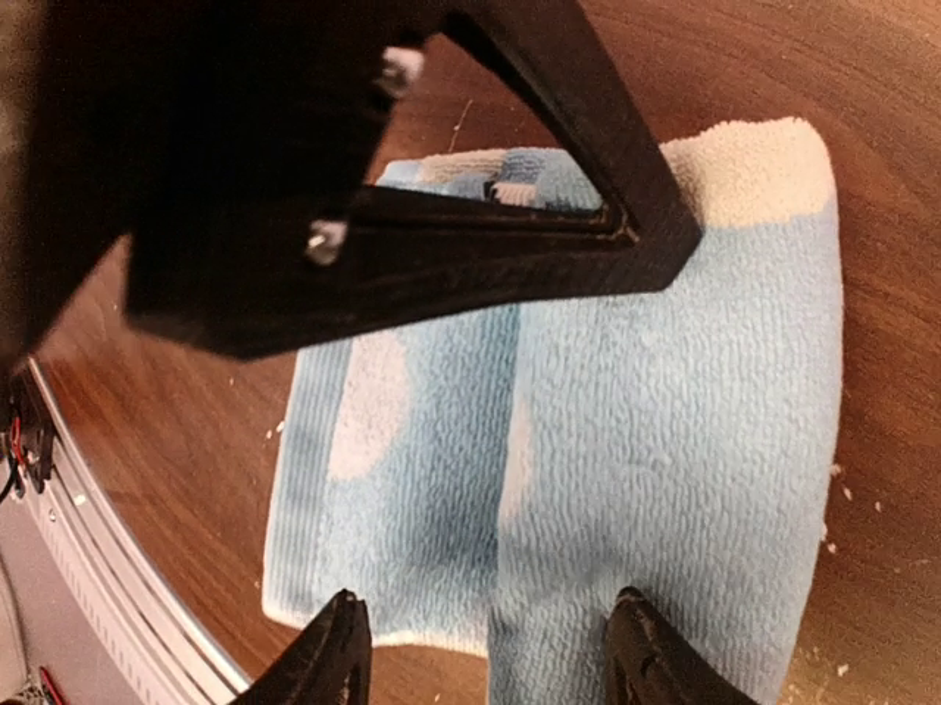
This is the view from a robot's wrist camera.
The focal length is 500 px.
How far does the hand need to go straight ahead to be even with the light blue towel at pixel 491,469? I need it in mm. No need to be exact.
29mm
My hand camera: how far up or down to the light blue towel at pixel 491,469 from my aim? I need it in mm. No need to be exact.
Up by 17mm
